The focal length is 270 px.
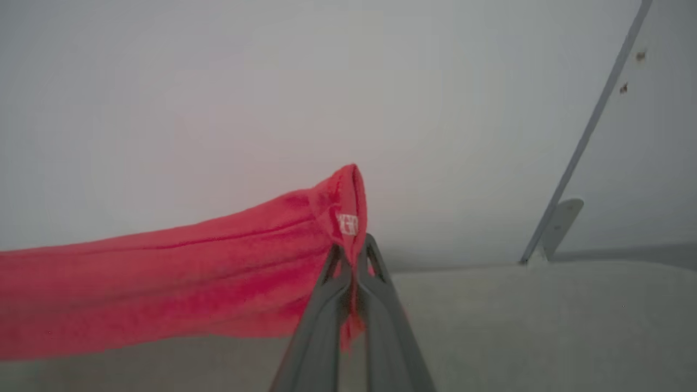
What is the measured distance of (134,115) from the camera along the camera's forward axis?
0.921 feet

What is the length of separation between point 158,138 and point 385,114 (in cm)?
26.0

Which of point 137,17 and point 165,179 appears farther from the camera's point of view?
point 165,179

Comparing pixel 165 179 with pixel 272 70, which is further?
pixel 165 179

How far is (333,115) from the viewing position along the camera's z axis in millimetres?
294

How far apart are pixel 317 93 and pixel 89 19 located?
0.685 ft

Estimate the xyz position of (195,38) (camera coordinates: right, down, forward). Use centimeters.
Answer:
(-13.8, -14.2, 23.7)

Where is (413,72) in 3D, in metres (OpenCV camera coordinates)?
(0.066, -0.123, 0.267)

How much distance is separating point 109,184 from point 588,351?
0.542m

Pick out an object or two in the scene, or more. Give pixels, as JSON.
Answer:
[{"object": "garment", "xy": [164, 283]}]

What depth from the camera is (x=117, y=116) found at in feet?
0.918

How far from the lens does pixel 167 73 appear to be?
255mm

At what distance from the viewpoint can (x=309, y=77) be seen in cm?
26.5

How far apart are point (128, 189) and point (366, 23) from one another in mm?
359

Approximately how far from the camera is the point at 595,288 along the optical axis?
24.3cm

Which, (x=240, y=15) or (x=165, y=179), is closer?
(x=240, y=15)

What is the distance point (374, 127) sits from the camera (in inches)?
12.09

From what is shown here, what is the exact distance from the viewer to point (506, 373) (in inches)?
7.89
